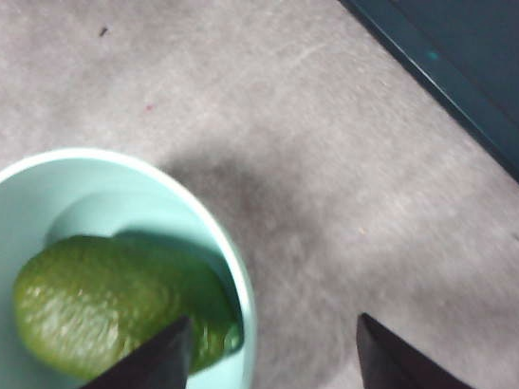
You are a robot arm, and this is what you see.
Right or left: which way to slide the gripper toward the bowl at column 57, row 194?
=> left
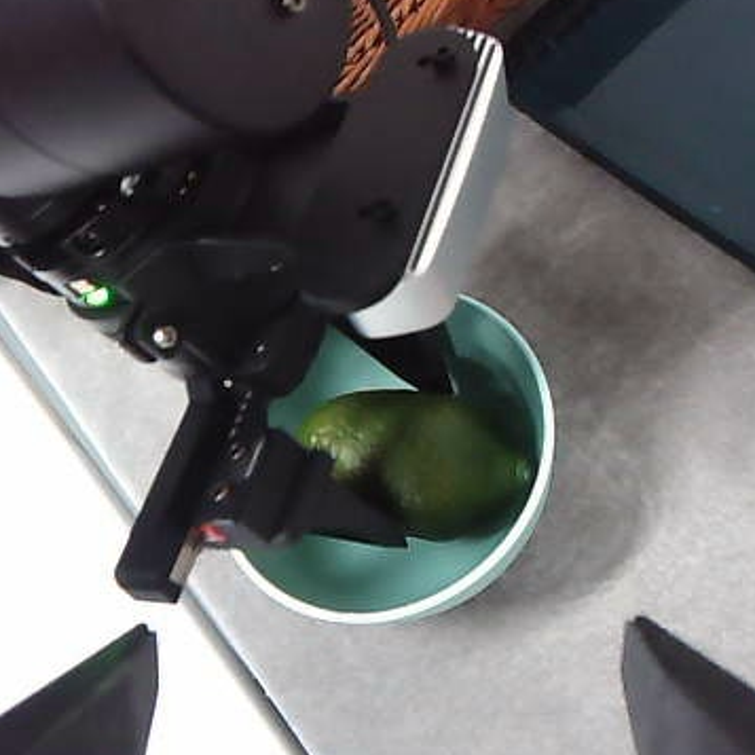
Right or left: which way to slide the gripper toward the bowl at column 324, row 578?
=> left
